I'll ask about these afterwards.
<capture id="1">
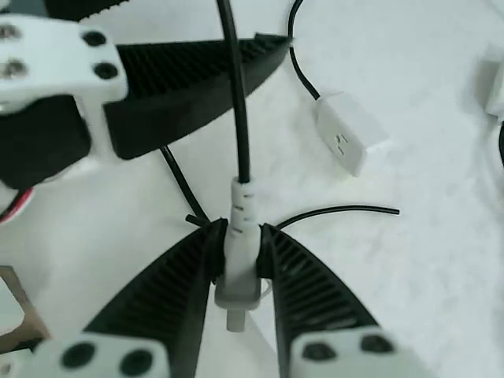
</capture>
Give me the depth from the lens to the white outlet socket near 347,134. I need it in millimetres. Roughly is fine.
It's roughly 201 mm from the lens.
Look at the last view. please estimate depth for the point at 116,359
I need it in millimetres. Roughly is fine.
The depth is 70 mm.
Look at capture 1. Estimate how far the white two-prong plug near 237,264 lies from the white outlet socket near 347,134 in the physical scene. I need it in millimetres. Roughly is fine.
114 mm
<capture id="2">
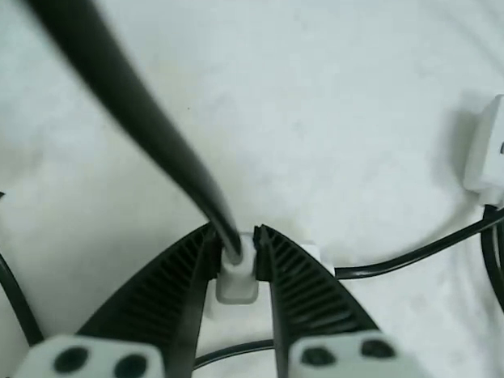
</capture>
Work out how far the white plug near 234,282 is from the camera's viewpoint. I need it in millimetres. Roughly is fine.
I'd estimate 127 mm.
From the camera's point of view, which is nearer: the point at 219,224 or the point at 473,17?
Pretty sure it's the point at 219,224.
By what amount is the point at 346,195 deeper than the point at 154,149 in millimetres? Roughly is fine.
by 113 mm
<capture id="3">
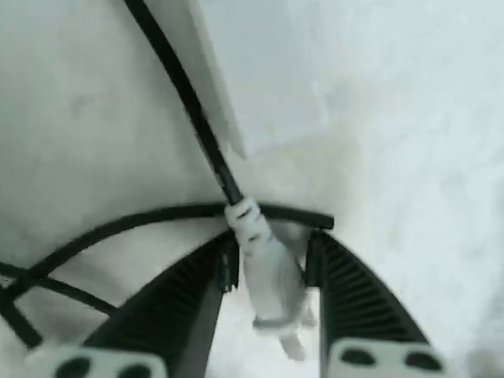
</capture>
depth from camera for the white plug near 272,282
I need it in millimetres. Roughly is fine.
I'd say 117 mm.
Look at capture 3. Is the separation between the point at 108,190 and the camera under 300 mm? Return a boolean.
true
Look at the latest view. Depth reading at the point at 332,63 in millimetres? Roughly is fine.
About 107 mm from the camera.
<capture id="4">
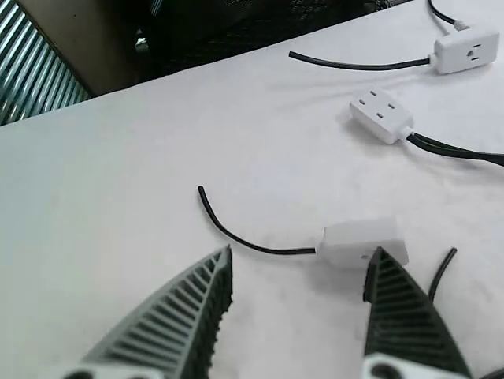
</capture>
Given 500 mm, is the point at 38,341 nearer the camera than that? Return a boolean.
true
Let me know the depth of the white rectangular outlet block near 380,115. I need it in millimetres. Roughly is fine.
Somewhere near 289 mm.
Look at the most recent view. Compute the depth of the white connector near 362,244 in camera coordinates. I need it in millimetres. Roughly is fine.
That's 214 mm.
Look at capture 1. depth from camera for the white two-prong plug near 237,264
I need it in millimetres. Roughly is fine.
Depth: 121 mm.
